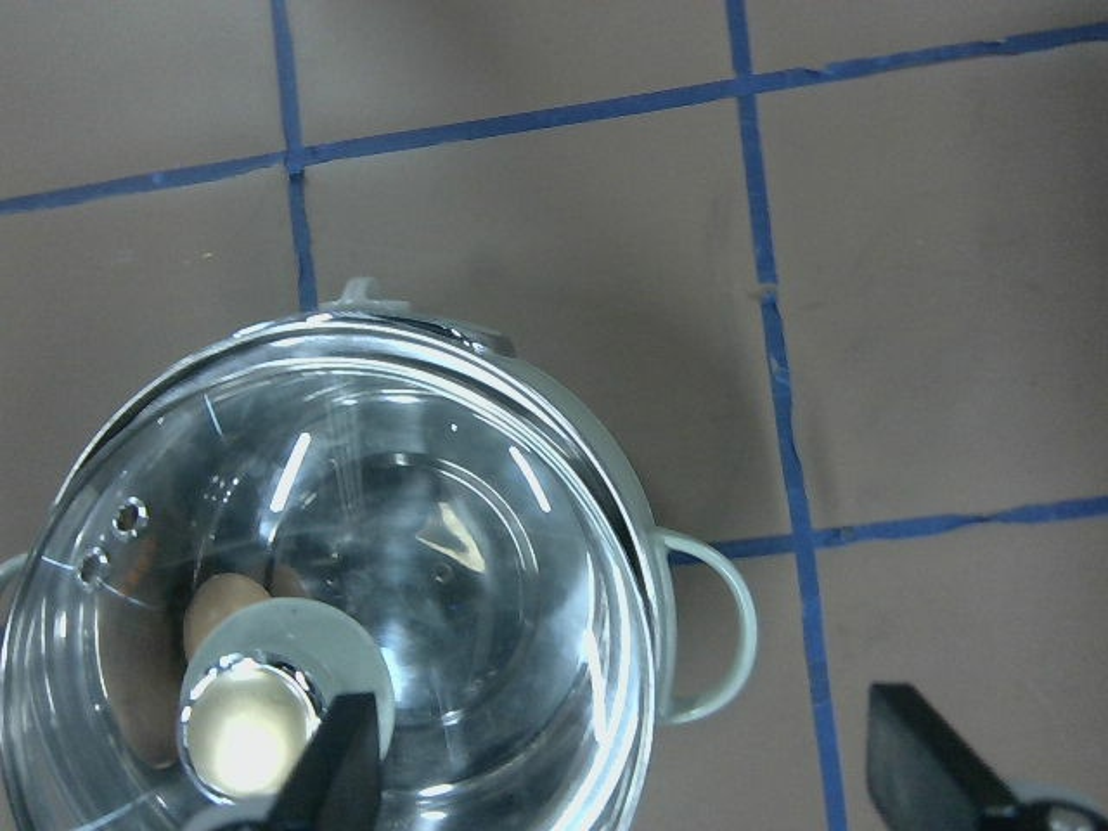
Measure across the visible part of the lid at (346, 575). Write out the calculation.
Real size ~ 22.9 cm
Opposite edges: (26, 575), (632, 575)
Size in the image = 632 - 26 = 606 px
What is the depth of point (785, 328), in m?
0.413
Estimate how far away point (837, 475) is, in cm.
41.0
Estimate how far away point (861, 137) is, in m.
0.412
